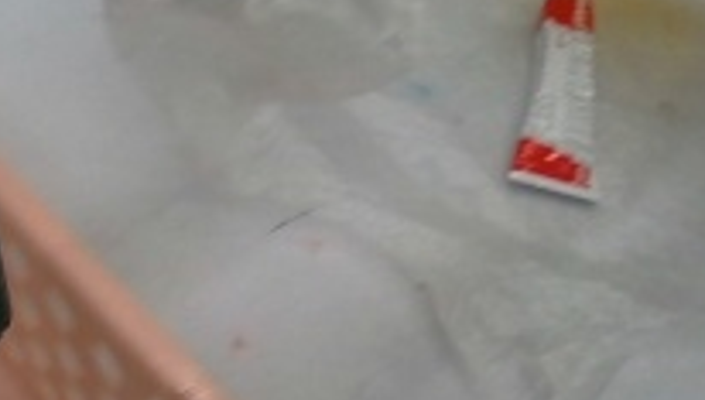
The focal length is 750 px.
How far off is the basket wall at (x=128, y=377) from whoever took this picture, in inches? 4.8 inches.
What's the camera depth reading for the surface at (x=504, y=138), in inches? 11.2 inches.
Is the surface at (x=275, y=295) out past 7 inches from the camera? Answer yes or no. Yes.
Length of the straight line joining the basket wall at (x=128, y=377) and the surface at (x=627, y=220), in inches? 7.8 inches.
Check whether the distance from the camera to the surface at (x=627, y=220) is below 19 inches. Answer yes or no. Yes.
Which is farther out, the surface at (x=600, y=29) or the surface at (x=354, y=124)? The surface at (x=600, y=29).
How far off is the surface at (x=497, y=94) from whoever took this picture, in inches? 11.9 inches.
